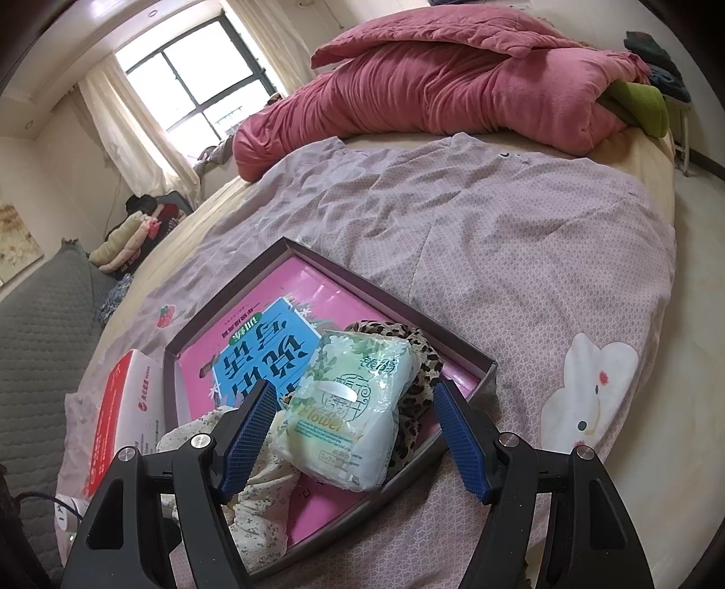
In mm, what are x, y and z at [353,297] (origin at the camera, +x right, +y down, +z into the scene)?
(-4, -11, 252)

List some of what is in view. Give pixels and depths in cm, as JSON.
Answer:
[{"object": "rolled pink duvet", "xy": [453, 90], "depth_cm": 33.9}, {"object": "green-white tissue pack", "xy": [345, 408], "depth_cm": 12.3}, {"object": "leopard-print scrunchie", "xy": [421, 358], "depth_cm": 14.3}]

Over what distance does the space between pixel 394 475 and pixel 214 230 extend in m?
0.705

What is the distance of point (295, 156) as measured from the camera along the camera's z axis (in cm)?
62.9

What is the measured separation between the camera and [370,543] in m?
0.114

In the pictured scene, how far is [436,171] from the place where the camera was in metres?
0.313

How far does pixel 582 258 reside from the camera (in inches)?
6.34

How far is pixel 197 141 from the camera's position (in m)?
2.541

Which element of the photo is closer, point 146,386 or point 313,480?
point 313,480

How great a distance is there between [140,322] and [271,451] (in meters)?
0.633

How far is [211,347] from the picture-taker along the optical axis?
30.5 centimetres

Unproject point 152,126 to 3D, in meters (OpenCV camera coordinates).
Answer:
(-1.885, -1.687, 1.615)

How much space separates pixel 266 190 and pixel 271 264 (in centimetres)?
37.0

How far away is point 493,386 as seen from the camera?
137 mm

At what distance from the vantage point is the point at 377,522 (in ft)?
0.399

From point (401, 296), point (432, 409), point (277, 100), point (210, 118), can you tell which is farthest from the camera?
point (210, 118)

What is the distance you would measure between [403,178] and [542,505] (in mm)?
374

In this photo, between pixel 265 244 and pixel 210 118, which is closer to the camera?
pixel 265 244
